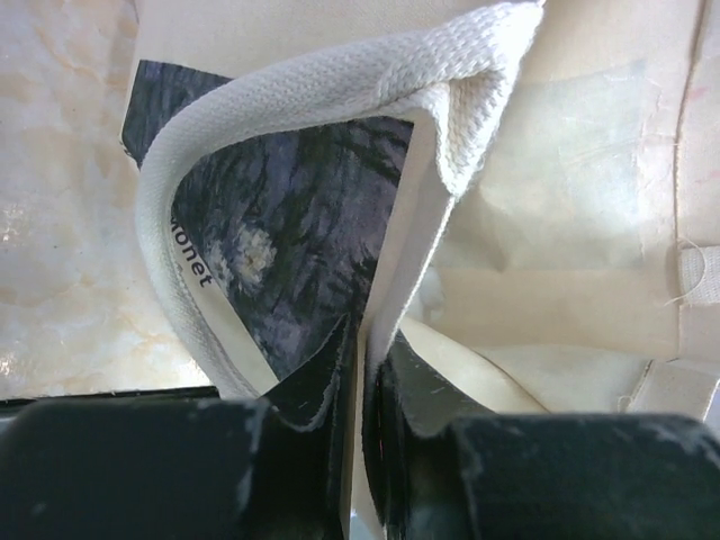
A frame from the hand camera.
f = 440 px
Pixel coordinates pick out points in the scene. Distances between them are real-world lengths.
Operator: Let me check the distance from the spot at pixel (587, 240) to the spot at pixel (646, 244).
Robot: 3.8 centimeters
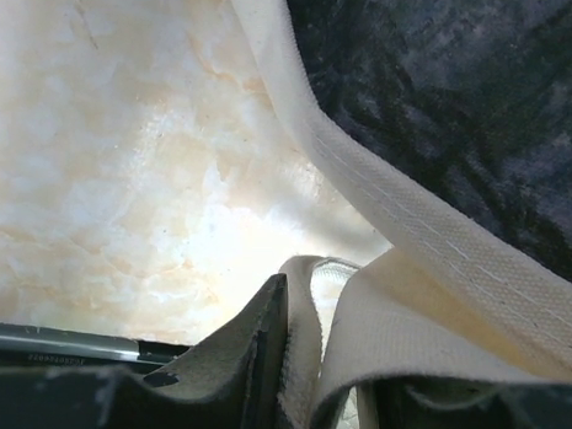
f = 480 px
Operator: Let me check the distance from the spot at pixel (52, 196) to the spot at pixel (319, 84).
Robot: 16.1 centimeters
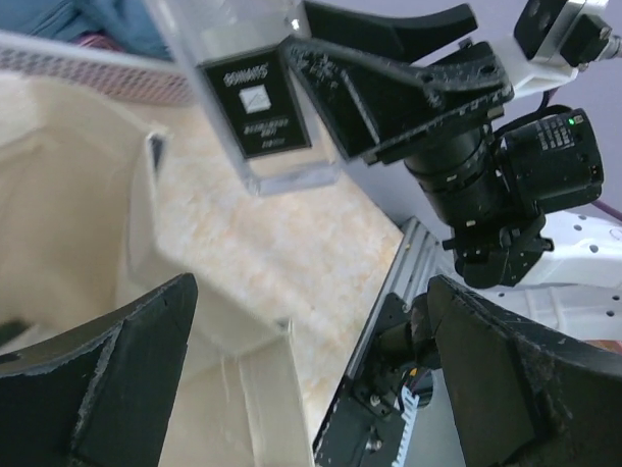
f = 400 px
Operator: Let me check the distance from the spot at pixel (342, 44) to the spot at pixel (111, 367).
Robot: 24.1 centimeters
